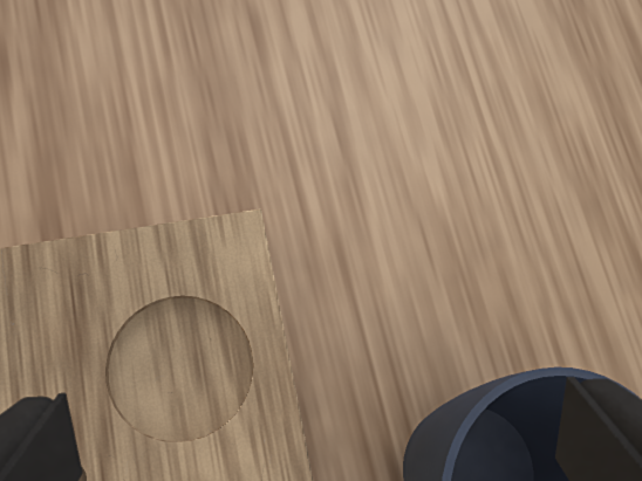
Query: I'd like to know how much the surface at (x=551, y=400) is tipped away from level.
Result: ~81 degrees
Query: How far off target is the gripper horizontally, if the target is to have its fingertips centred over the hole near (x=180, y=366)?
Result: ~4 cm
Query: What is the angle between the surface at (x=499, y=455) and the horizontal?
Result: ~0 degrees
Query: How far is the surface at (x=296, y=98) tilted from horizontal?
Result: ~0 degrees
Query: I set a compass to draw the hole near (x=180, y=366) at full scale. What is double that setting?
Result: ~5 cm
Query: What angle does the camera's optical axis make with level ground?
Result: ~72 degrees
